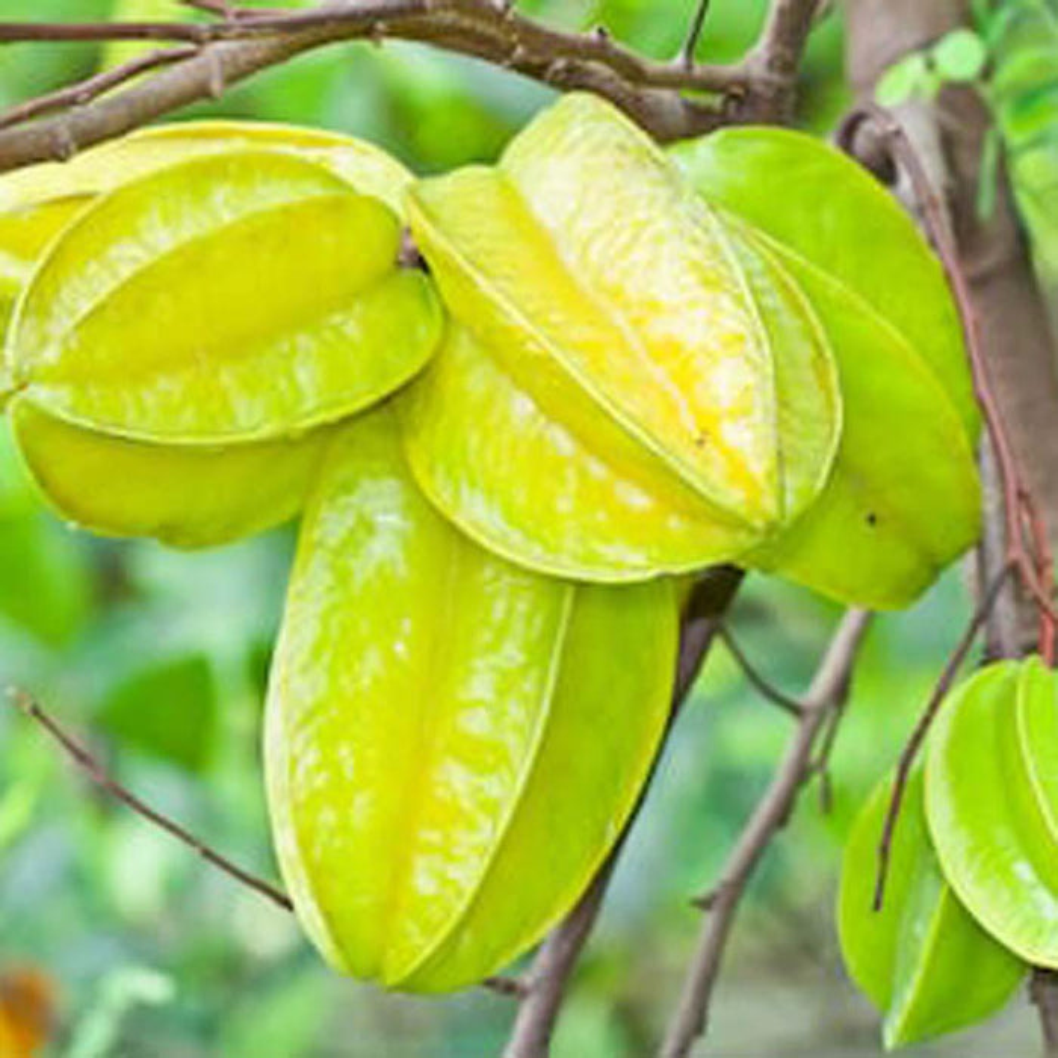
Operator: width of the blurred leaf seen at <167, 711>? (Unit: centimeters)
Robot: 2.8 centimetres.
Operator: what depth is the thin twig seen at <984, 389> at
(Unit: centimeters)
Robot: 56.5 centimetres.
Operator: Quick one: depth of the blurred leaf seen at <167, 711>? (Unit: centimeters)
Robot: 95.7 centimetres.
